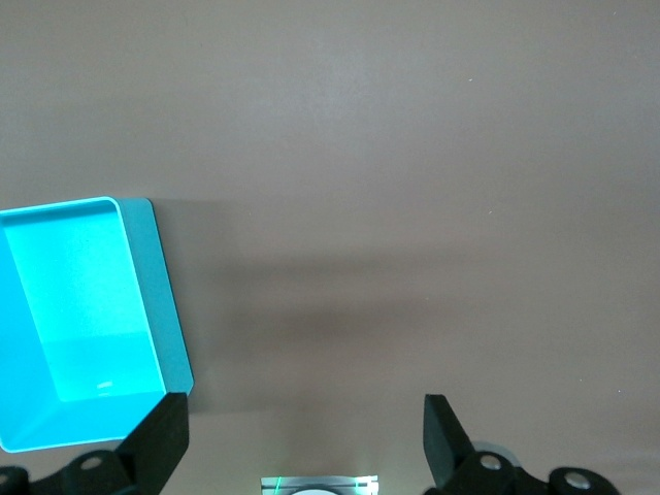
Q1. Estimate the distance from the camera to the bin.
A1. 536 mm

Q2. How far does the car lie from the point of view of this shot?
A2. no car visible

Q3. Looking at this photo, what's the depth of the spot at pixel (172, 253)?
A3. 584 mm

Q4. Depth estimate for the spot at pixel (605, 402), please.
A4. 631 mm

